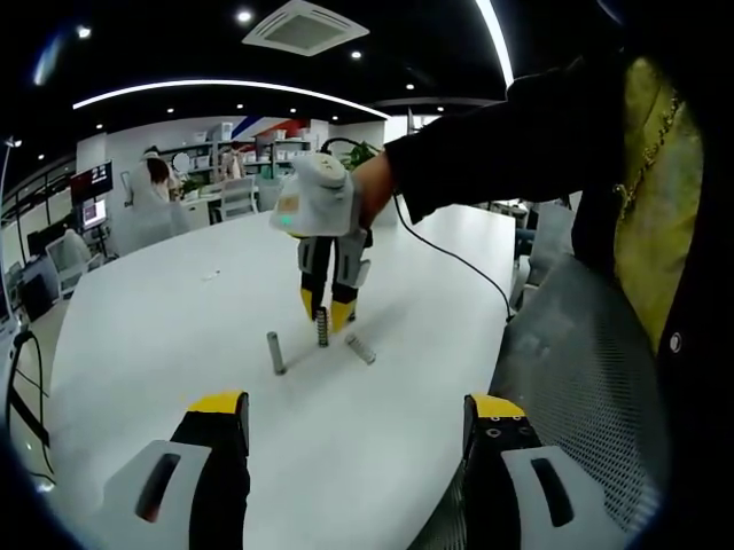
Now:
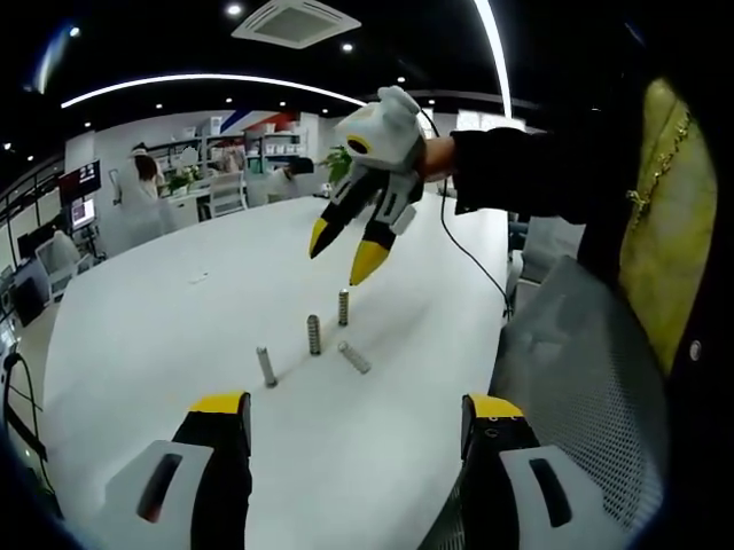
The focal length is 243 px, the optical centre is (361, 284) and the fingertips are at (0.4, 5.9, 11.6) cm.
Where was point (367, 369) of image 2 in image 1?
[373, 360]
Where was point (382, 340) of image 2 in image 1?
[388, 334]
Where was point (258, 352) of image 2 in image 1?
[268, 337]
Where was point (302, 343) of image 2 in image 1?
[310, 333]
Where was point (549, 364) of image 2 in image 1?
[548, 365]
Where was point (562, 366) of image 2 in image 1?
[560, 366]
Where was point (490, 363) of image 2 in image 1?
[491, 364]
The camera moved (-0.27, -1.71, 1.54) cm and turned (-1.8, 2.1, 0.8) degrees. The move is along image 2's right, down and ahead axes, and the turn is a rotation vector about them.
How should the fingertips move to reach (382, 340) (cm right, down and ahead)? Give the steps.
Match in image 1: (388, 334)
Lens distortion: too large to triangulate
Estimated depth ≈ 33.6 cm
Right of the camera ≈ 3.0 cm
Down from the camera ≈ 7.9 cm
From the fingertips = (right, down, depth) − fingertips = (3.0, 7.9, 33.6) − (0.4, 5.9, 11.6) = (2.6, 2.0, 22.0) cm
Between the fingers? no
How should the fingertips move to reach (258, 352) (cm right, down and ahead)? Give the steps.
Match in image 1: (268, 337)
Lens distortion: too large to triangulate
Estimated depth ≈ 22.6 cm
Right of the camera ≈ -10.5 cm
Down from the camera ≈ 6.9 cm
From the fingertips = (right, down, depth) − fingertips = (-10.5, 6.9, 22.6) − (0.4, 5.9, 11.6) = (-10.9, 1.0, 11.0) cm
Between the fingers? no
